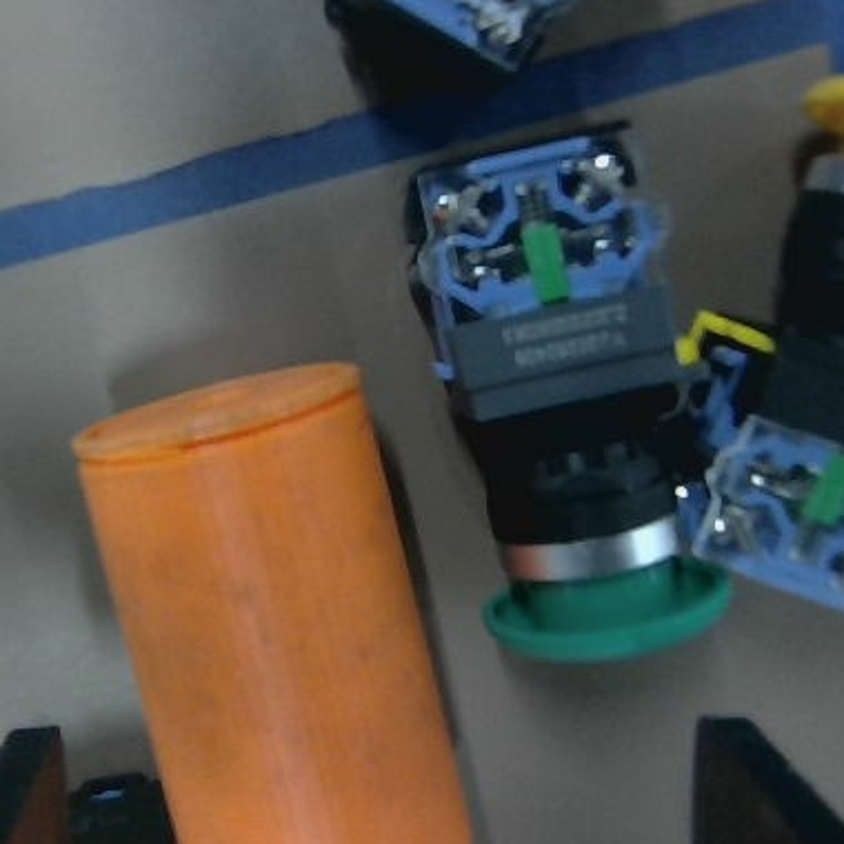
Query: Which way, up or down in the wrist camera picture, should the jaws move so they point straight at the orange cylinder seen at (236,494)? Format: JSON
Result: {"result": "up"}
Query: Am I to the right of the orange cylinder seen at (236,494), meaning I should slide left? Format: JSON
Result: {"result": true}
